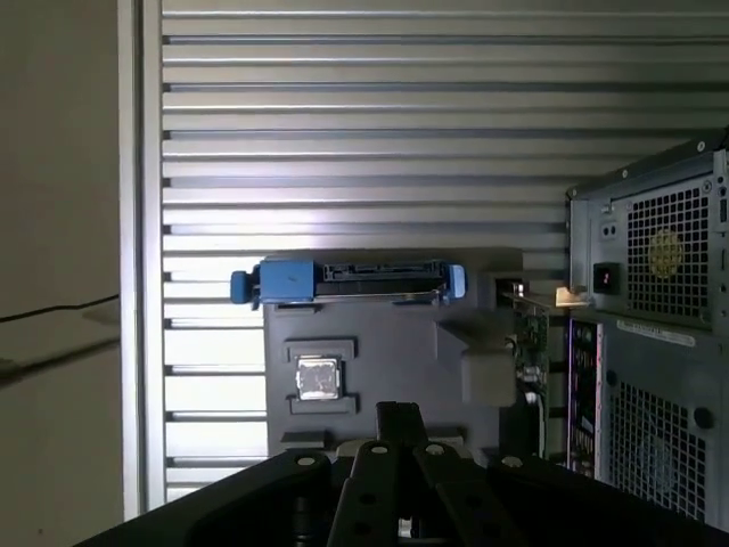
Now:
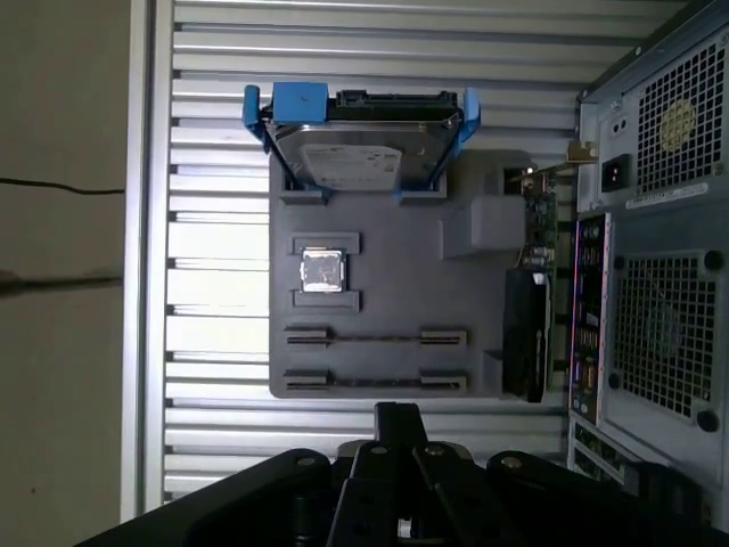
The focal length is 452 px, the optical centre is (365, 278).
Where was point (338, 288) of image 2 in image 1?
[335, 396]
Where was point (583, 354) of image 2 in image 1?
[579, 456]
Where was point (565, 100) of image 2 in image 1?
[555, 194]
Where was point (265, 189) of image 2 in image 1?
hidden
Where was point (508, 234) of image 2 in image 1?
[498, 393]
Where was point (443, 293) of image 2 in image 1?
[439, 393]
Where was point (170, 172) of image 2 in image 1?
[163, 281]
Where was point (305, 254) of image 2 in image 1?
[301, 363]
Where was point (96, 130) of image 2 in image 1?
[91, 169]
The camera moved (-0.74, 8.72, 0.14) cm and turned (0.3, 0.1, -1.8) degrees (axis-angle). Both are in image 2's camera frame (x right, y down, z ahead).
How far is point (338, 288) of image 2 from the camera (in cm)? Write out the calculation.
Match in image 1: (335, 396)
Lens distortion: small
With the camera's turn undone = (335, 396) rotated by (-0.3, -0.1, 1.8) degrees = (330, 398)
Disparity in y = 398 - 288 = 110 px
Pixels from centre = 398 - 278 = 120 px
Depth = (focal length * move down - pixels from centre * move ahead) / disparity = (452 * 8.72 - 120 * 0.14) / 110 = (3941.44 - 16.8) / 110 = 3924.64 / 110 = 35.7 cm
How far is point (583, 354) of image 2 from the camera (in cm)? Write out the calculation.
Match in image 1: (579, 456)
Lens distortion: small
With the camera's turn undone = (579, 456) rotated by (-0.3, -0.1, 1.8) degrees = (573, 465)
Disparity in y = 465 - 354 = 111 px
Pixels from centre = 465 - 278 = 187 px
Depth = (focal length * move down - pixels from centre * move ahead) / disparity = (452 * 8.72 - 187 * 0.14) / 111 = (3941.44 - 26.18) / 111 = 3915.26 / 111 = 35.3 cm
